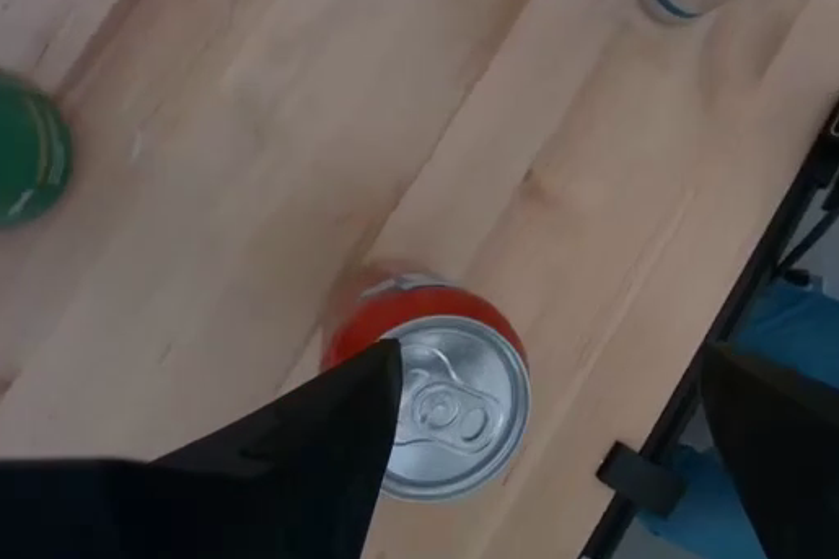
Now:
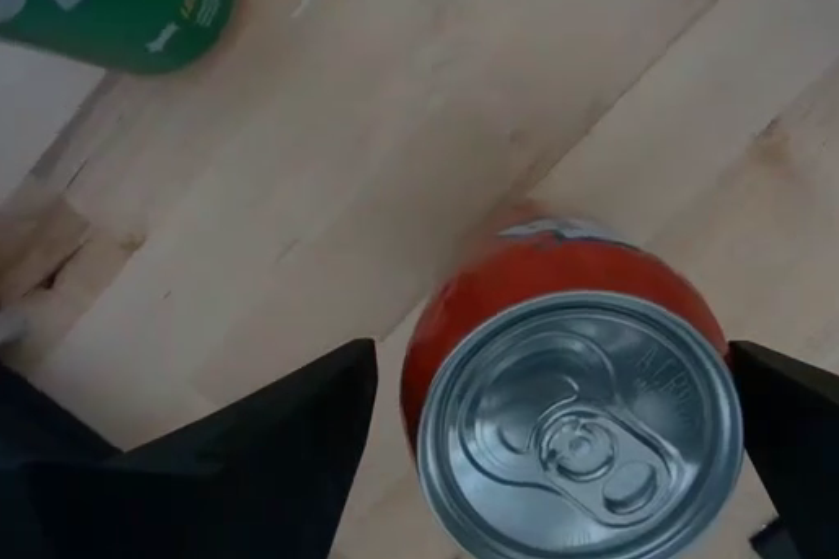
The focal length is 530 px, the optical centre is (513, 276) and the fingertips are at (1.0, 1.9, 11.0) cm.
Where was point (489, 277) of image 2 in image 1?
[359, 325]
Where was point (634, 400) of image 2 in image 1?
[463, 374]
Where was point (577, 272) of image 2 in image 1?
[415, 308]
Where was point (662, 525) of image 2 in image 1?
[499, 443]
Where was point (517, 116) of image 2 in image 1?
[342, 201]
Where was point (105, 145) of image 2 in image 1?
out of view
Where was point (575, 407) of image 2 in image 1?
[430, 386]
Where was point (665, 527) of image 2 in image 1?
[502, 444]
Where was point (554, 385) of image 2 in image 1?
[415, 377]
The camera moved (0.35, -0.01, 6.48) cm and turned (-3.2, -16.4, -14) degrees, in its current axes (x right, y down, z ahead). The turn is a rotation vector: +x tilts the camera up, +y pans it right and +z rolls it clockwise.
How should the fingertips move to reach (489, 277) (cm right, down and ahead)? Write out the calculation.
Match in image 1: (359, 325)
Lens distortion: small
Without the rotation = (359, 325) rotated by (3.2, 16.4, 14) degrees = (510, 275)
Shift in x = 510 - 489 = 21 px
Pixels from centre = 510 - 513 = -3 px
Depth = (focal length * move right - pixels from centre * move ahead) / shift = (530 * 0.35 - (-3) * 6.48) / 21 = (185.5 - (-19.44)) / 21 = 204.94 / 21 = 9.8 cm
Right of the camera = (x - centre x) * depth / focal length = (489 - 513) * 9.8 / 530 = -0.4 cm
Down from the camera = (y - centre y) * depth / focal length = (277 - 276) * 9.8 / 530 = 0.0 cm
From the fingertips = (right, down, depth) - fingertips = (-0.4, 0.0, 9.8) - (1.0, 1.9, 11.0) = (-1.4, -1.9, -1.2) cm
Between the fingers? no
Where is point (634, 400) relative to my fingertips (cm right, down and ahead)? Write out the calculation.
Match in image 1: (463, 374)
Lens distortion: small
Without the rotation = (463, 374) rotated by (3.2, 16.4, 14) degrees = (596, 348)
Shift in y = 348 - 400 = -52 px
Pixels from centre = 348 - 276 = 72 px
Depth = (focal length * move down - pixels from centre * move ahead) / shift = (530 * (-0.01) - 72 * 6.48) / (-52) = (-5.3 - 466.56) / (-52) = -471.86 / (-52) = 9.1 cm
Right of the camera = (x - centre x) * depth / focal length = (634 - 513) * 9.1 / 530 = 2.1 cm
Down from the camera = (y - centre y) * depth / focal length = (400 - 276) * 9.1 / 530 = 2.1 cm
From the fingertips = (right, down, depth) - fingertips = (2.1, 2.1, 9.1) - (1.0, 1.9, 11.0) = (1.1, 0.2, -1.9) cm
Between the fingers? yes
